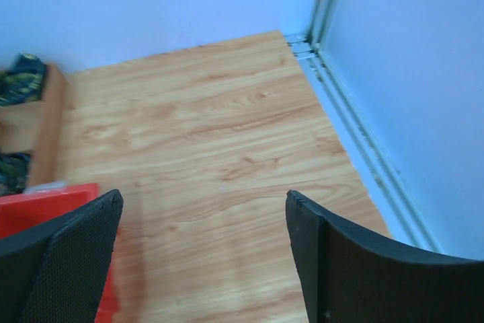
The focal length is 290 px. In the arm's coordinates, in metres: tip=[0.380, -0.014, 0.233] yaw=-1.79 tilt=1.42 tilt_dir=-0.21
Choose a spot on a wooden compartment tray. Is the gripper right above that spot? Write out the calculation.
Wooden compartment tray: at (19, 127)
Going straight down, the gripper lands at: (223, 276)
Gap right in the picture ≈ -0.323 m
Gap up in the picture ≈ 0.223 m
Picture right, in the arm's axes = (cos(yaw), sin(yaw)) = (cos(-1.79), sin(-1.79)) = (-0.217, -0.976)
Picture up, in the arm's axes = (-sin(yaw), cos(yaw)) = (0.976, -0.217)
Move = gap right × picture right + gap up × picture up = -0.323 × (-0.217, -0.976) + 0.223 × (0.976, -0.217) = (0.288, 0.267) m
Target = tip + move = (0.380, -0.014) + (0.288, 0.267) = (0.668, 0.253) m
Length of the move = √(0.288² + 0.267²) = 0.393 m
Lined up (within 0.02 m)? 0.393 ≥ 0.02, so no
